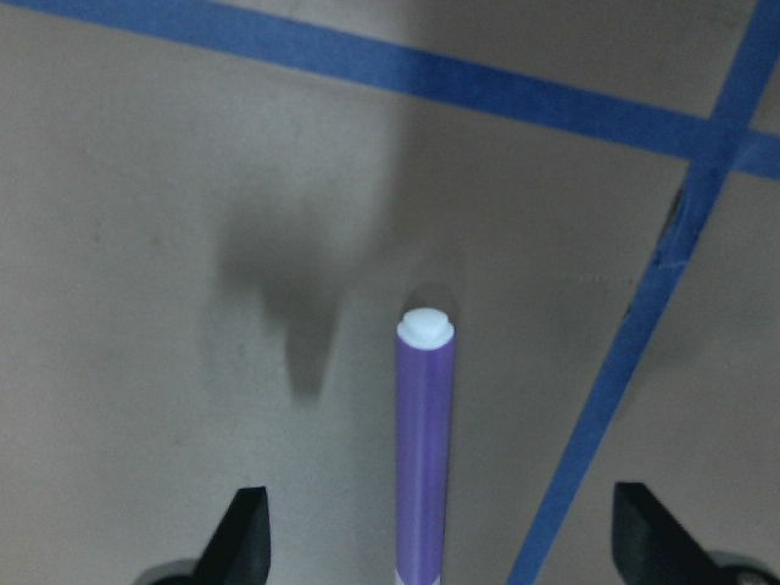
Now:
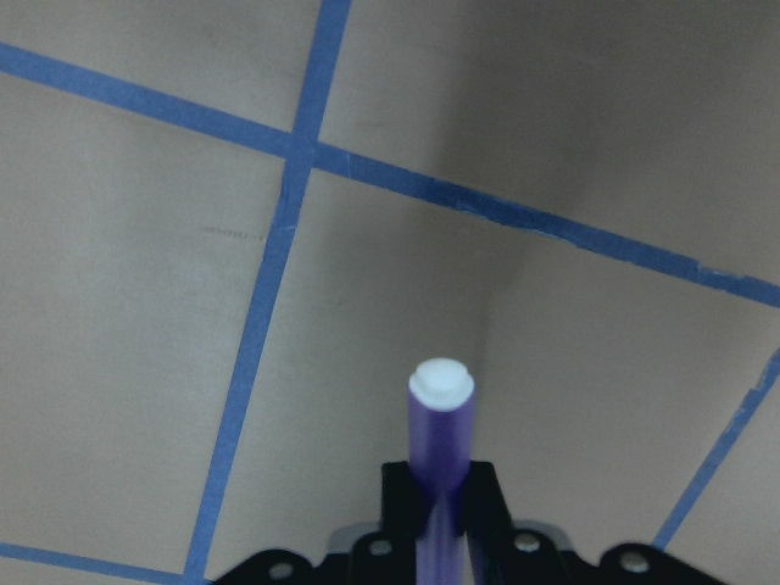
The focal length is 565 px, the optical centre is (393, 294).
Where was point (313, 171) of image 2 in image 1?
[730, 174]
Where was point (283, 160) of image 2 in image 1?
[687, 163]
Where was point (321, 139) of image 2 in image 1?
[753, 124]
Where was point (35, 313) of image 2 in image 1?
[297, 410]
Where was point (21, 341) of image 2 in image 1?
[275, 447]
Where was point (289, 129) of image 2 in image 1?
[707, 116]
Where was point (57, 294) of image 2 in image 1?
[329, 383]
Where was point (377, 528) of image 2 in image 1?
on the gripper
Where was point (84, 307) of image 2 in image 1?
[364, 397]
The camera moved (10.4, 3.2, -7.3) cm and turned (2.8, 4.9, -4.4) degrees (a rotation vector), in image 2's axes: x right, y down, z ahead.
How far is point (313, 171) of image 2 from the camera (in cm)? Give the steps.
Same point in image 1: (730, 174)
Lens distortion: small
Corrected for the turn = (730, 174) rotated by (-2.8, -4.9, 4.4) degrees = (672, 230)
Parallax in x = 672 - 313 = 359 px
Pixels from centre = 672 - 393 = 279 px
Depth = (focal length * move right - pixels from centre * move ahead) / parallax = (565 * 10.4 - 279 * (-7.3)) / 359 = (5876 - (-2036.7)) / 359 = 7912.7 / 359 = 22.0 cm
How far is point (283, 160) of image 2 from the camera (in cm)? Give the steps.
Same point in image 1: (687, 163)
Lens distortion: small
Corrected for the turn = (687, 163) rotated by (-2.8, -4.9, 4.4) degrees = (633, 216)
Parallax in x = 633 - 283 = 350 px
Pixels from centre = 633 - 393 = 240 px
Depth = (focal length * move right - pixels from centre * move ahead) / parallax = (565 * 10.4 - 240 * (-7.3)) / 350 = (5876 - (-1752)) / 350 = 7628 / 350 = 21.8 cm
